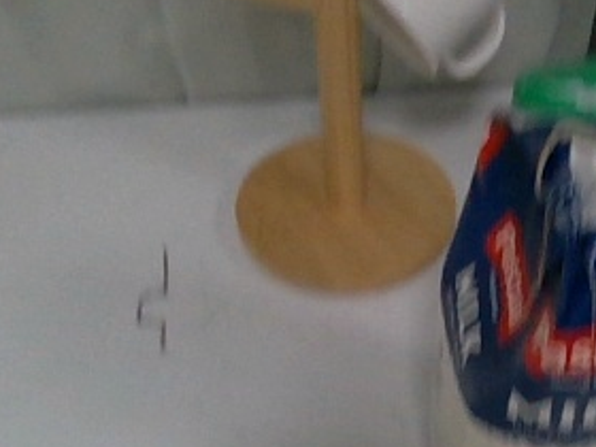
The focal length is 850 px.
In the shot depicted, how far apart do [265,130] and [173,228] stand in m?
0.094

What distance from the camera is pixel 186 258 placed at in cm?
48.0

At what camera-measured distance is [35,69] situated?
0.540m

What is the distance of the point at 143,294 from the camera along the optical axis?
465 mm

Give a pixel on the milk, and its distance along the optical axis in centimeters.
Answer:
(543, 339), 22.8 centimeters

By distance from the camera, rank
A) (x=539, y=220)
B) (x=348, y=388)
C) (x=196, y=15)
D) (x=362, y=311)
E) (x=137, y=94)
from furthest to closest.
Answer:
(x=137, y=94), (x=196, y=15), (x=362, y=311), (x=348, y=388), (x=539, y=220)

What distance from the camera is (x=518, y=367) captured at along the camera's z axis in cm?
24.4

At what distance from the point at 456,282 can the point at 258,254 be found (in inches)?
7.08

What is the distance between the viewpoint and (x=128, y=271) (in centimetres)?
47.7

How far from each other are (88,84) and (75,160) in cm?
4.8

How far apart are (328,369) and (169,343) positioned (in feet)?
0.273

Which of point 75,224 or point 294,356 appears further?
point 75,224

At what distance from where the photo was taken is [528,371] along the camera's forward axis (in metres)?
0.236

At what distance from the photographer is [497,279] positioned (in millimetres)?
279

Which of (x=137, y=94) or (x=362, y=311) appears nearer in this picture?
(x=362, y=311)

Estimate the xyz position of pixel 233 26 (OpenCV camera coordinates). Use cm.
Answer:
(-3.5, -11.1, 51.0)

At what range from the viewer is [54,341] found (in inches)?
17.67

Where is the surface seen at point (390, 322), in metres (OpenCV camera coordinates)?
(0.048, 0.051, 0.437)
